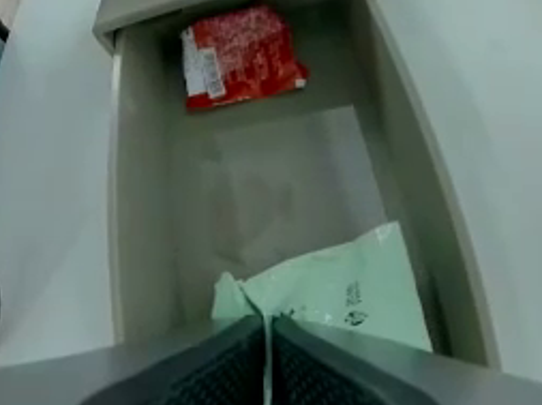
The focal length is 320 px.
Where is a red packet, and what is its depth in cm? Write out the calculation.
Location: (243, 58)
Edges: (182, 70), (293, 42)
Size in pixels = sqrt((293 - 182)**2 + (70 - 42)**2) = 114 px
True size ~ 5.7 cm
Depth = focal length * true size / size in pixels = 320 * 5.7 / 114 = 16.0 cm
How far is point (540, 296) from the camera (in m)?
0.110
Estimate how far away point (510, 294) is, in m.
0.114
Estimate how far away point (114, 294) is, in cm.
9.2
